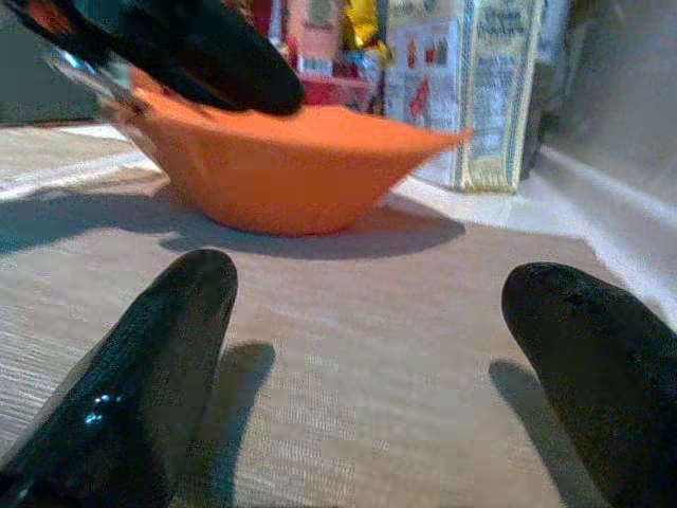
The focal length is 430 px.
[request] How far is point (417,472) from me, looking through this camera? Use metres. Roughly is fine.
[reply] That's 0.09m.
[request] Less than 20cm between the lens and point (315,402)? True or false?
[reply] true
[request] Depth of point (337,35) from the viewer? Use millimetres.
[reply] It's 380mm away.
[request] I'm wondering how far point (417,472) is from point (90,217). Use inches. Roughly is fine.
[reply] Looks like 8in.
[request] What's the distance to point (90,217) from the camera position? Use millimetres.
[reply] 223mm, roughly.
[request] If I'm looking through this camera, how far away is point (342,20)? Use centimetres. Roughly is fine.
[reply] It's 38cm away.
